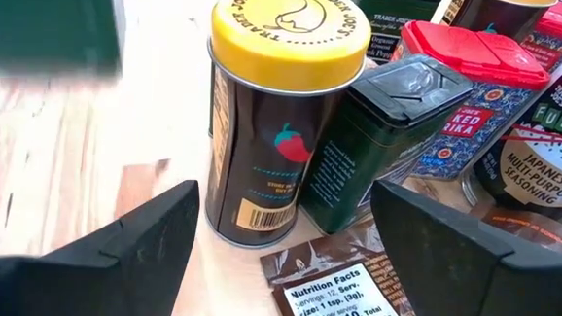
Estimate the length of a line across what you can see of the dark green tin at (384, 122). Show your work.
Physical size ≈ 9.4 cm
Edge pixels: (312, 219), (433, 59)
Size in pixels = √((433 - 312)² + (219 - 59)²) = 201 px
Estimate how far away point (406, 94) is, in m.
0.12
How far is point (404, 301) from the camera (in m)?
0.14
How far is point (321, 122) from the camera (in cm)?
10.8
